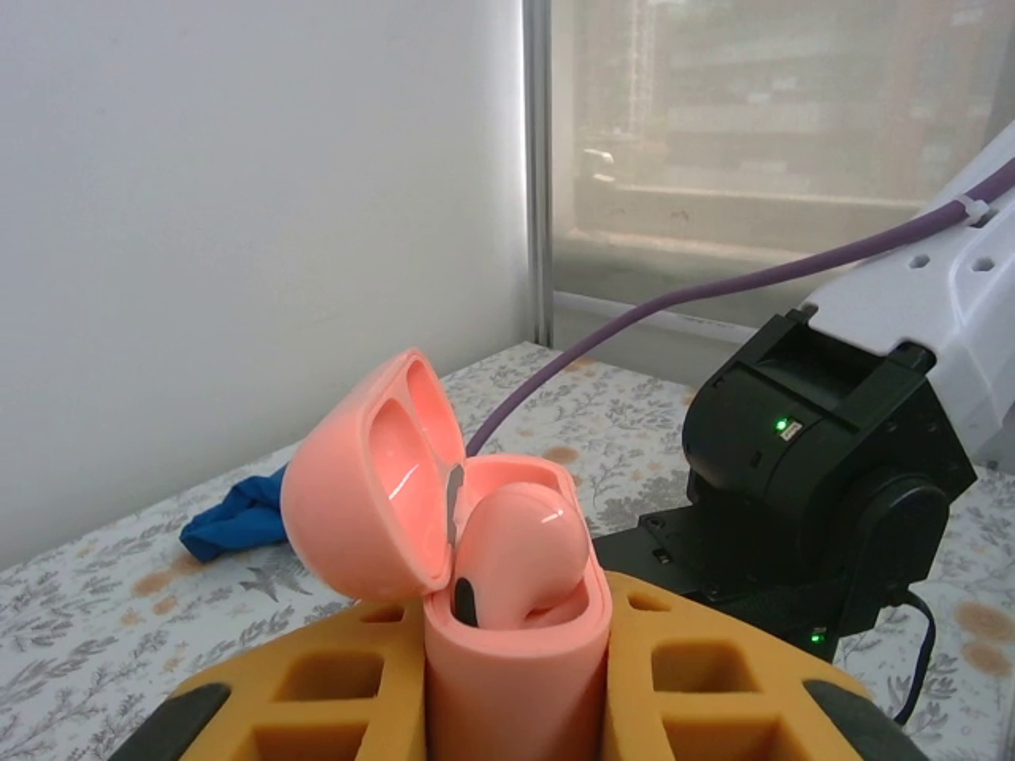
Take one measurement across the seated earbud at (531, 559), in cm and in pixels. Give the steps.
True size ≈ 1.4 cm
Edge pixels: (459, 547), (584, 568)
Size in the image = √((584 − 459)² + (568 − 547)²) = 127 px
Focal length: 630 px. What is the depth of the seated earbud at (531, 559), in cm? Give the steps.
Depth = focal length × true size ÷ size in the image = 630 × 1.4 ÷ 127 = 6.9 cm
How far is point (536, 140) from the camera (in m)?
0.965
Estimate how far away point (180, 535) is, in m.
0.615
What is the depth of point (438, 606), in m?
0.072
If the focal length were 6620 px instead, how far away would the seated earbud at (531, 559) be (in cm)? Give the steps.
Depth = focal length × true size ÷ size in the image = 6620 × 1.4 ÷ 127 = 73.0 cm
